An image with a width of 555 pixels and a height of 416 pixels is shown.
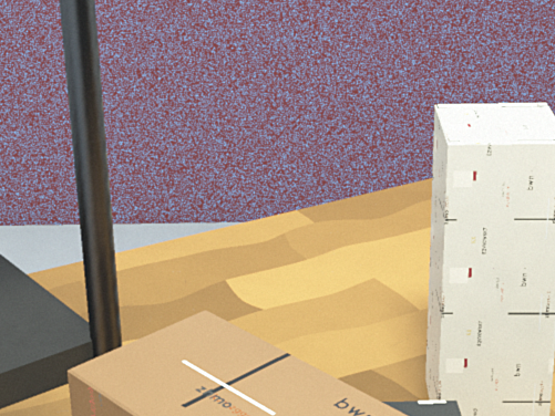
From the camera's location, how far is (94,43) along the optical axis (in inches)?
16.43

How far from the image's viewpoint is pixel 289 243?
39.92 inches

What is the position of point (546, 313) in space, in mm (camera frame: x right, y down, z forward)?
(162, 64, 698)

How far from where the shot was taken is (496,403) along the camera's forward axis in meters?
0.723

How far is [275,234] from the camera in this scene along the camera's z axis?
103.4 centimetres

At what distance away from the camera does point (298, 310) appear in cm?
89.9

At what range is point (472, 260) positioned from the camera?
26.97 inches

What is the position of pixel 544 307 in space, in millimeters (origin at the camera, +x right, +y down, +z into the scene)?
(160, 60, 696)

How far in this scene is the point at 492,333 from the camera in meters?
0.704

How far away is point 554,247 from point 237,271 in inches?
13.65

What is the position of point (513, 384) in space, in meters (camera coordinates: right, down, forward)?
(0.146, 0.110, 0.718)

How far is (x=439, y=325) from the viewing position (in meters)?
0.713

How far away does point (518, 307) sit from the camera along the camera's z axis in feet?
2.285
